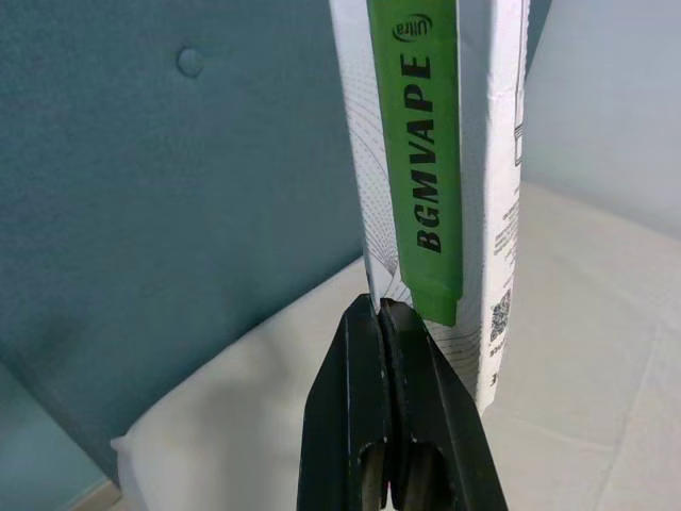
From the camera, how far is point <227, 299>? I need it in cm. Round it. 53 cm
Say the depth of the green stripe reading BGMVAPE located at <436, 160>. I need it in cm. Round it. 9 cm
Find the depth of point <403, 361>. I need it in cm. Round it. 8 cm
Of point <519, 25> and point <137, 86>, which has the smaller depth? point <519, 25>
